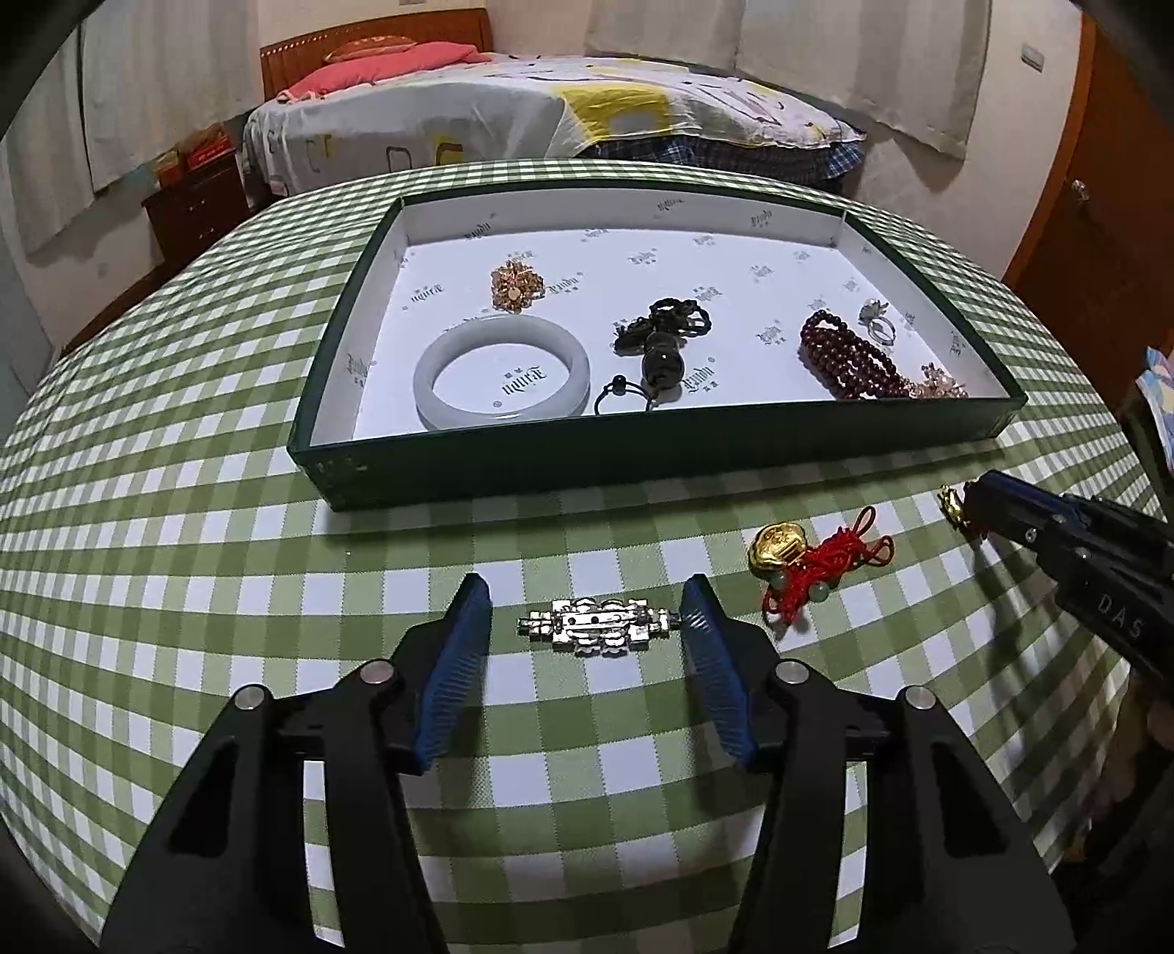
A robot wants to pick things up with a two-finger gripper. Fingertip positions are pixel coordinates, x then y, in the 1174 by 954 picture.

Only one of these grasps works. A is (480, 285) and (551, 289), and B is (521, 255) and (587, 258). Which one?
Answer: A

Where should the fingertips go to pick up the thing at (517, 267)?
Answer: [[461, 283], [572, 292]]

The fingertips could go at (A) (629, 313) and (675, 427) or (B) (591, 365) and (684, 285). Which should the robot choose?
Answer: A

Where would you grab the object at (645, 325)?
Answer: [[599, 325], [706, 362]]

